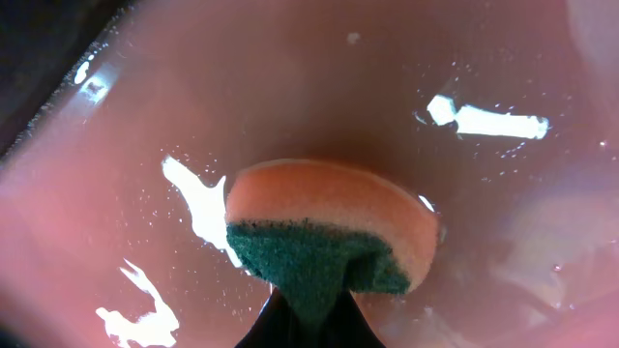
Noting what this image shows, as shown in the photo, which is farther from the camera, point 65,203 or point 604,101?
point 65,203

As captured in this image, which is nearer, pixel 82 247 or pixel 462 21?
pixel 462 21

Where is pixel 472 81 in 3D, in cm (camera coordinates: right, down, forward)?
(3.6, -2.1, 6.9)

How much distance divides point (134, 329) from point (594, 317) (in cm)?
14.8

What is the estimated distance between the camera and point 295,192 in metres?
0.07

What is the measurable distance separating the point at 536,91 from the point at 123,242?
0.391 ft

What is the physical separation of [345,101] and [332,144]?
0.01 meters

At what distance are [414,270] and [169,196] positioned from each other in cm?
7.0

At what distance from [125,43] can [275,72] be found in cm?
3.7

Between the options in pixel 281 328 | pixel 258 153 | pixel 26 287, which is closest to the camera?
pixel 281 328

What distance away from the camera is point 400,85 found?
7.1cm

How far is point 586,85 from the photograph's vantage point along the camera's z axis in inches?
2.62

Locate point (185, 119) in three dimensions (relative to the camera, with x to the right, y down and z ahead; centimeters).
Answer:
(-3.2, -1.4, 8.0)

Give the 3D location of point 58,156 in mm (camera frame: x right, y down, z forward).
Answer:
(-72, -5, 89)

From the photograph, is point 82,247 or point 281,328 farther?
point 82,247

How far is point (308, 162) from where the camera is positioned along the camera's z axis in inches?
3.06

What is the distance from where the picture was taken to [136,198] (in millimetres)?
91

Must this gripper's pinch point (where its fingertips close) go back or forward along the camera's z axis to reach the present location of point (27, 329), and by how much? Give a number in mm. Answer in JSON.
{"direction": "forward", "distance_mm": 24}

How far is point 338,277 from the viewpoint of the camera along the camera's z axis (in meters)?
0.07

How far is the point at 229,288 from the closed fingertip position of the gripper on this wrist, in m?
0.03

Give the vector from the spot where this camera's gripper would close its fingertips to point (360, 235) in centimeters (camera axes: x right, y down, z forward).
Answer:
(1.2, -2.0, -2.2)

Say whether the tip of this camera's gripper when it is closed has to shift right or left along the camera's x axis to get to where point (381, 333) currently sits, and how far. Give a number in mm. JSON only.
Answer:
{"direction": "right", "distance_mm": 23}

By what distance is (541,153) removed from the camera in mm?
73

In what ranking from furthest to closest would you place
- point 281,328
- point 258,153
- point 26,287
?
point 26,287
point 258,153
point 281,328

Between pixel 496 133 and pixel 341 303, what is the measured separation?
0.05 metres

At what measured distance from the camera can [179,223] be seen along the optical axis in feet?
0.30

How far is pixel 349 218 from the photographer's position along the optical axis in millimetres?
73
